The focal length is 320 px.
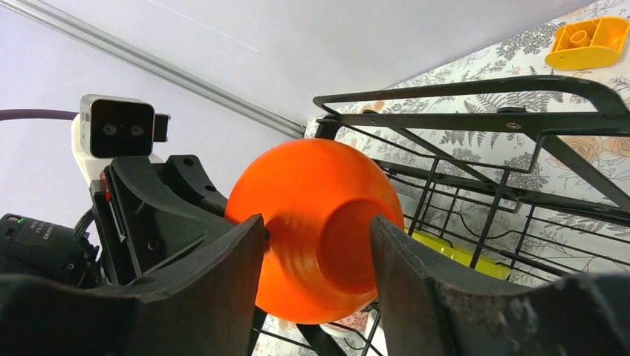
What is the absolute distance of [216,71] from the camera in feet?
2.298

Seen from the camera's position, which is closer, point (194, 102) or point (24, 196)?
point (24, 196)

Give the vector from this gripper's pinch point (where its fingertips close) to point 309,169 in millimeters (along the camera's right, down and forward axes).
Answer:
(-4, -24, 12)

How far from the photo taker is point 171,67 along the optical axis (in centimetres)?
71.3

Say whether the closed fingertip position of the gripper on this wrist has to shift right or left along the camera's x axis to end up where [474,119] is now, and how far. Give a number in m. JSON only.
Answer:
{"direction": "right", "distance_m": 0.072}

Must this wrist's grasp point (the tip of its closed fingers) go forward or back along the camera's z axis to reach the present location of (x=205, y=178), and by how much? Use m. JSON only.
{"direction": "forward", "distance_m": 0.076}

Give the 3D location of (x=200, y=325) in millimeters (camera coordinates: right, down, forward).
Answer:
(-27, 33, 73)

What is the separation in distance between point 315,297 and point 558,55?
37.1 cm

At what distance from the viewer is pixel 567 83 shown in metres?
0.092

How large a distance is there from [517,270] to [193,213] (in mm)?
329

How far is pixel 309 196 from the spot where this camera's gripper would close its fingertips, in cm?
1.2

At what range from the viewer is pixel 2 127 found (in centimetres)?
56.9

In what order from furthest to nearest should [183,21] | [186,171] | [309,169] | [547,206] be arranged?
1. [183,21]
2. [547,206]
3. [186,171]
4. [309,169]

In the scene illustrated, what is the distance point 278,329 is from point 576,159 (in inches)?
24.89

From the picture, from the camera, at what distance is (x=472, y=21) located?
433 mm

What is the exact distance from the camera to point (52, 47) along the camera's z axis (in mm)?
617

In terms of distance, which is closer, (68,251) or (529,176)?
(68,251)

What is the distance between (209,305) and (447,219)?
0.394 meters

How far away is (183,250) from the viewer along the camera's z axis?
17.5 cm

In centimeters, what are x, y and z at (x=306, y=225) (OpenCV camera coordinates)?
(-0.5, 2.0, 14.8)

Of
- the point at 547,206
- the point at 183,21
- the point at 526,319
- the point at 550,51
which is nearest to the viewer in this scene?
the point at 526,319

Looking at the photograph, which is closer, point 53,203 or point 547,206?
point 547,206

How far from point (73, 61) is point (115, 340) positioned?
0.790 metres

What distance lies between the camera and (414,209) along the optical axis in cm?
47.1

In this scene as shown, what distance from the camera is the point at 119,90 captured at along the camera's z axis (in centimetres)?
67.7

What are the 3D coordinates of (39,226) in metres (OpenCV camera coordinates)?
(-0.201, 0.032, 0.228)

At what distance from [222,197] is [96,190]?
0.078 m
